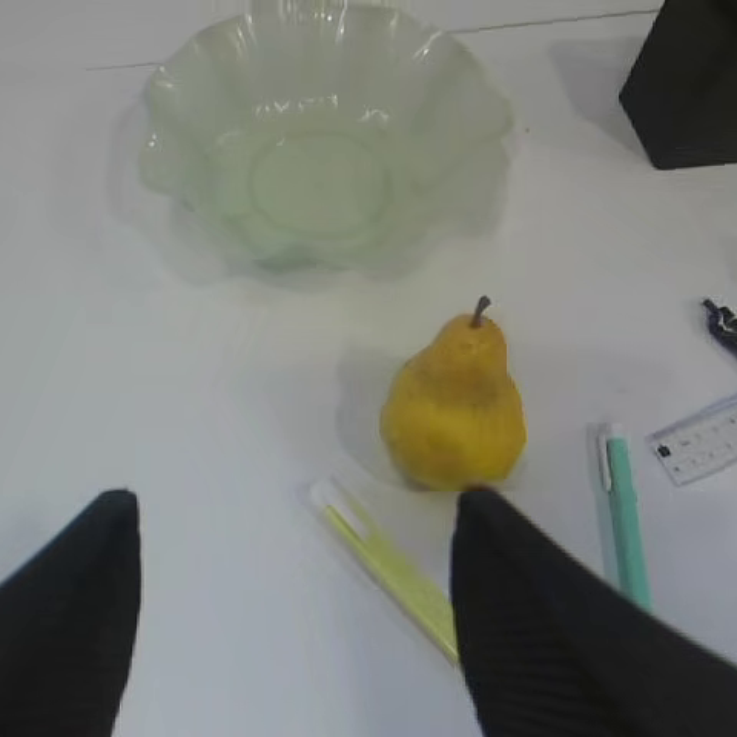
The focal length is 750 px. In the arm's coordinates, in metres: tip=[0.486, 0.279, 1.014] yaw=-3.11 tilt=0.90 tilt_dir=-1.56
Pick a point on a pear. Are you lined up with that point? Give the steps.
Pear: at (455, 416)
Spot straight below the gripper: (276, 703)
Gap right in the image ~ 0.077 m
Gap up in the image ~ 0.110 m
Image right, in the arm's axes = (cos(yaw), sin(yaw)) = (cos(-3.11), sin(-3.11)) = (-1.000, -0.032)
Image up, in the arm's axes = (-sin(yaw), cos(yaw)) = (0.032, -1.000)
Move = gap right * image right + gap up * image up = 0.077 * (-1.000, -0.032) + 0.110 * (0.032, -1.000) = (-0.073, -0.112) m
Target = tip + move = (0.486, 0.279) + (-0.073, -0.112) = (0.413, 0.167) m
Length of the move = sqrt((-0.073)**2 + (-0.112)**2) = 0.134 m
Lined up (within 0.02 m)? 0.134 >= 0.02, so no
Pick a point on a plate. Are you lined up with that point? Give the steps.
Plate: at (467, 108)
Spot straight below the gripper: (276, 703)
Gap right in the image ~ 0.112 m
Gap up in the image ~ 0.327 m
Image right, in the arm's axes = (cos(yaw), sin(yaw)) = (cos(-3.11), sin(-3.11)) = (-1.000, -0.032)
Image up, in the arm's axes = (-sin(yaw), cos(yaw)) = (0.032, -1.000)
Move = gap right * image right + gap up * image up = 0.112 * (-1.000, -0.032) + 0.327 * (0.032, -1.000) = (-0.102, -0.331) m
Target = tip + move = (0.486, 0.279) + (-0.102, -0.331) = (0.384, -0.052) m
Length of the move = sqrt((-0.102)**2 + (-0.331)**2) = 0.346 m
Lined up (within 0.02 m)? 0.346 >= 0.02, so no
